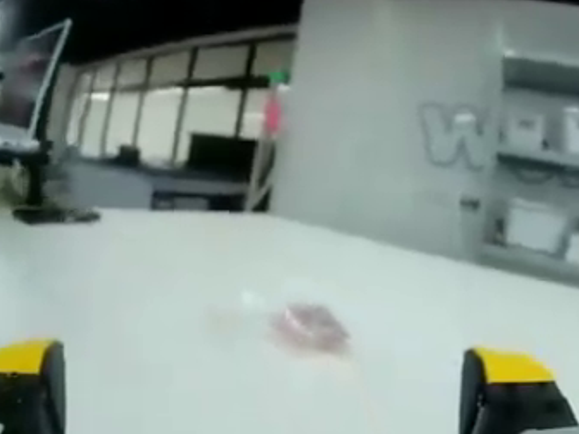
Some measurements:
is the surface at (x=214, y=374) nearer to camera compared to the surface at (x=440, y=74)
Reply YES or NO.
YES
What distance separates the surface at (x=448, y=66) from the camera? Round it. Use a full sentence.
Measured from the camera, the surface at (x=448, y=66) is 3.1 m away.
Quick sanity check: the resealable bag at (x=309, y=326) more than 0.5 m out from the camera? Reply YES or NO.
NO
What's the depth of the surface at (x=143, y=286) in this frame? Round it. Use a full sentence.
The distance from the camera to the surface at (x=143, y=286) is 0.4 m.
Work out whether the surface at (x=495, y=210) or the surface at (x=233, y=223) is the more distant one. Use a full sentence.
Ranking the surface at (x=495, y=210) and the surface at (x=233, y=223) by depth, the farther comes out as the surface at (x=495, y=210).
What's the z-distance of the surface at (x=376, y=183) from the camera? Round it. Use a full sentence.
The distance between the lens and the surface at (x=376, y=183) is 3.5 m.
